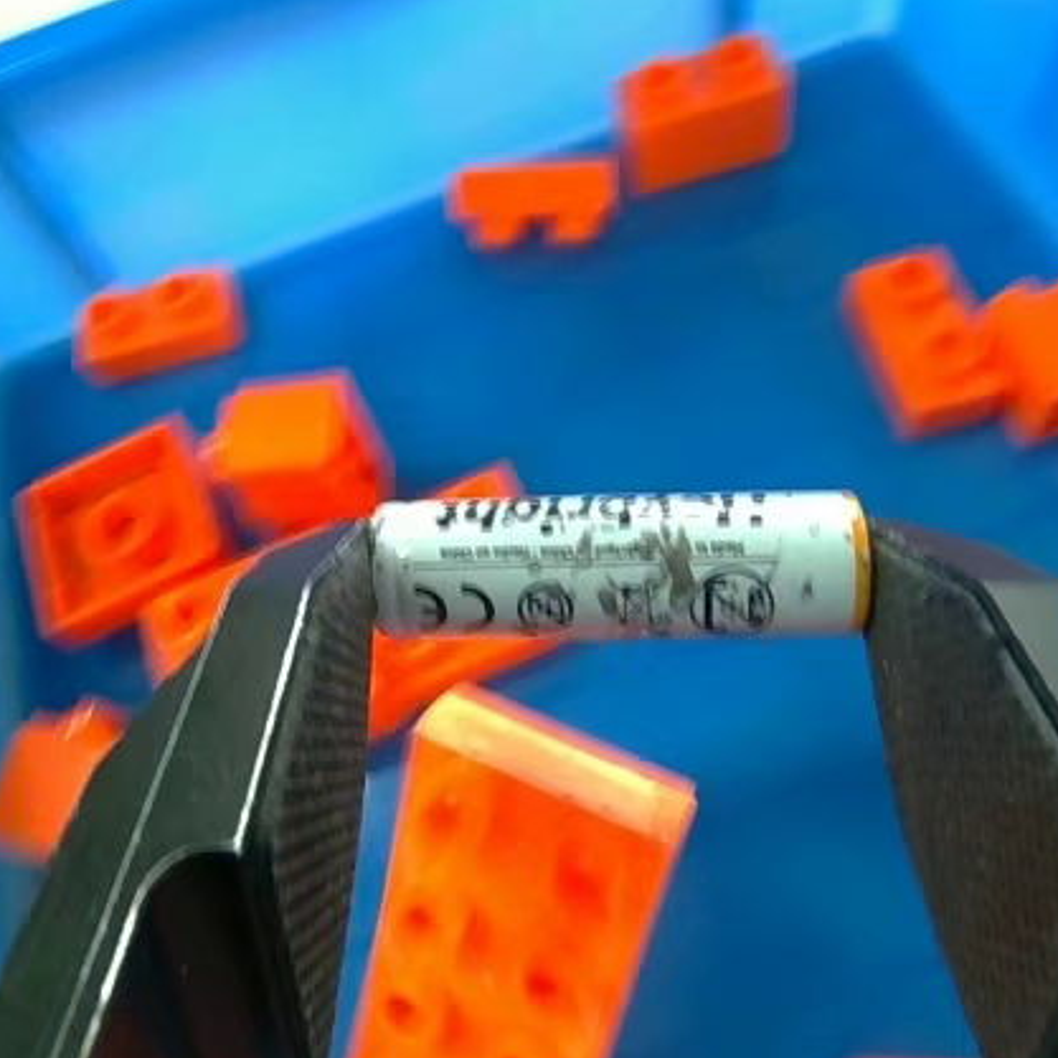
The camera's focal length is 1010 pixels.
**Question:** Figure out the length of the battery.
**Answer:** 4.8 cm.

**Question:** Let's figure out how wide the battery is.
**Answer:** 1.4 cm.

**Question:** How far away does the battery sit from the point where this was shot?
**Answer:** 9.5 cm.

